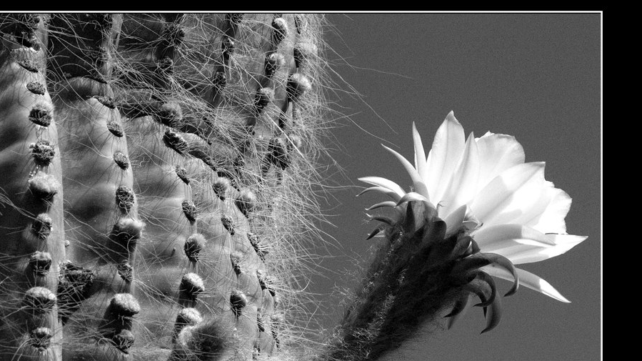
[request] Looking at this photo, what's the depth of the hairy flower stem? A rough figure will do. Answer in a sentence.
[reply] That's 0.62 m.
[request] I'd like the distance from the camera to the flower petal located at [444, 156]. A rough figure will do. Answer in a sentence.
[reply] Its depth is about 0.61 m.
[request] What's the camera depth reading for the white cactus flower? A rough figure will do. Tell me briefly.
[reply] Close to 0.59 m.
[request] The flower petal located at [444, 156] and the point at [184, 91]: distance? A rough figure will do. Tell me briefly.
[reply] Roughly 0.17 m in a straight line.
[request] Quick one: depth of the point at [3, 316]? A rough figure will do. Tell me briefly.
[reply] 0.56 m.
[request] How far is the white cactus flower located at [488, 197] located from the point at [3, 316]? A rough figure will do. Answer in a sentence.
[reply] It's about 0.27 m.
[request] How far off is the point at [184, 91] from whoever took this picture? A rough figure will do. Tell me briefly.
[reply] Approximately 0.67 m.
[request] what's the real distance the point at [20, 154] to the hairy flower stem located at [373, 312]
A rough figure will do. Answer in a sentence.
[reply] That's roughly 0.22 m.
